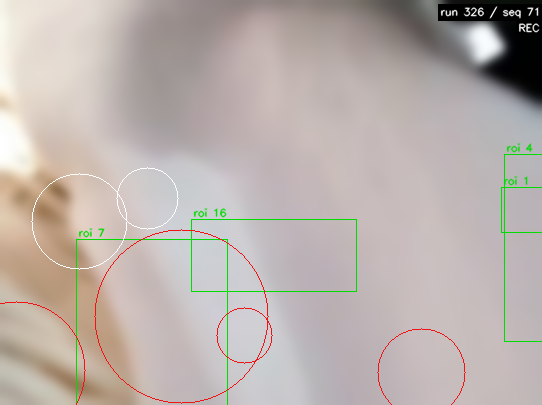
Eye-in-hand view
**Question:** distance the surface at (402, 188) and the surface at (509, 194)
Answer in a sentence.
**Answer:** distance from the surface at (402, 188) to the surface at (509, 194) is roughly 0.015 meters

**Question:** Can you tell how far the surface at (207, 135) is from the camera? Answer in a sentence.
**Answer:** The range from the camera to the surface at (207, 135) is 0.092 meters.

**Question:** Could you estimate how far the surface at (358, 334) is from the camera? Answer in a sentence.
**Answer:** The z-distance from the camera to the surface at (358, 334) is 0.073 meters.

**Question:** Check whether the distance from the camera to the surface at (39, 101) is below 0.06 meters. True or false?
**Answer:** false

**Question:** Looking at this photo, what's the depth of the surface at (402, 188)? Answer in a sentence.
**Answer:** Looking through the camera, the surface at (402, 188) is about 0.070 meters away.

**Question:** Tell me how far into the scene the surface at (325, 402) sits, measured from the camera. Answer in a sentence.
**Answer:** The surface at (325, 402) lies at roughly 0.074 meters from the camera.

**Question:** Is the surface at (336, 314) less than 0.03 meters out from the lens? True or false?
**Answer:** false

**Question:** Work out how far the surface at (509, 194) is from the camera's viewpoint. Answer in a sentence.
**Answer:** The estimated depth of the surface at (509, 194) from the camera is 0.062 meters.

